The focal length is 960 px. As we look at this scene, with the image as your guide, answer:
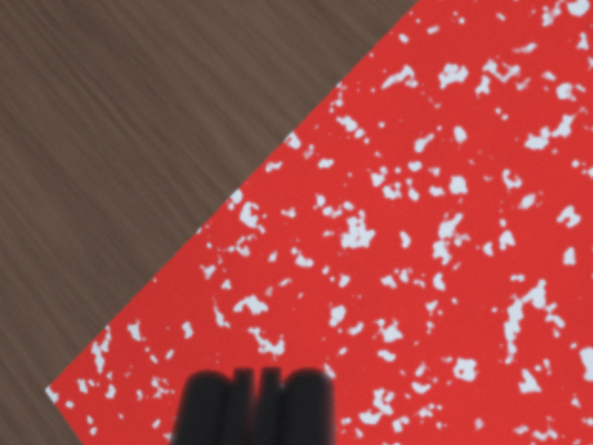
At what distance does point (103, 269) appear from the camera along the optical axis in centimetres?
25.3

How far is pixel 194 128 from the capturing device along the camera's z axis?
24.3 cm

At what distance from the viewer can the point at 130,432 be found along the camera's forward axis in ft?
0.813

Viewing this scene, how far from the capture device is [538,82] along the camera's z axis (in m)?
0.208

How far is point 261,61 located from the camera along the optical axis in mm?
236

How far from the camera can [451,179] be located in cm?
21.5

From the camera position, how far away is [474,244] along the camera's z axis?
8.38 inches
